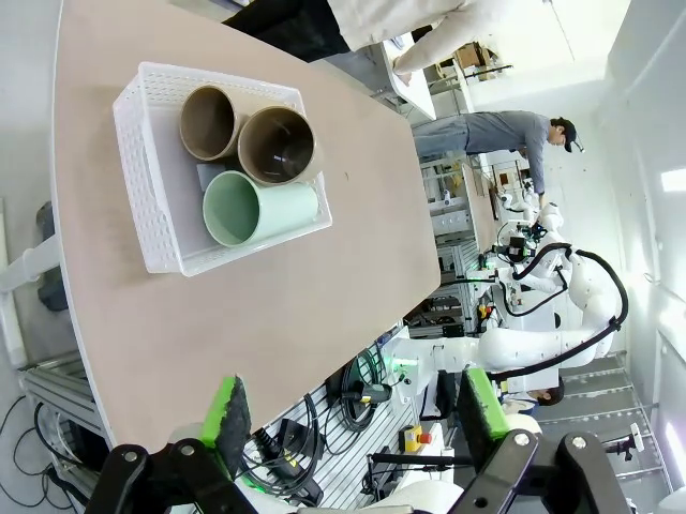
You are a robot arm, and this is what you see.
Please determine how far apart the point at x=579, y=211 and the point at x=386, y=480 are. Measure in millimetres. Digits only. 4415
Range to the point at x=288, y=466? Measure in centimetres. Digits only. 64.9
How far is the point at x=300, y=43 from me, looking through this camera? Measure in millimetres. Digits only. 952
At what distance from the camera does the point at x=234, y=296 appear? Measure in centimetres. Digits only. 47.0
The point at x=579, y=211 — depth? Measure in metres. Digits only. 4.162
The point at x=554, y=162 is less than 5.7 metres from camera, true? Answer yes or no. yes
